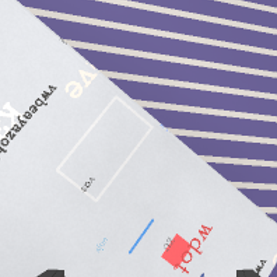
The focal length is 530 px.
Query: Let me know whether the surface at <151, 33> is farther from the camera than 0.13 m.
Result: Yes
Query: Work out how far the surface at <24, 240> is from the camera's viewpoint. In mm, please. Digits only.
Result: 164
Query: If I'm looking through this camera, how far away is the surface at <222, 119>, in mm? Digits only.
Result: 228
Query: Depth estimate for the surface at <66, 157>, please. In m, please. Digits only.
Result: 0.170
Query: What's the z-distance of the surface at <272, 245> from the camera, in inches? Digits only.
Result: 7.5
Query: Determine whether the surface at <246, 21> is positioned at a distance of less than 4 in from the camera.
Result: No
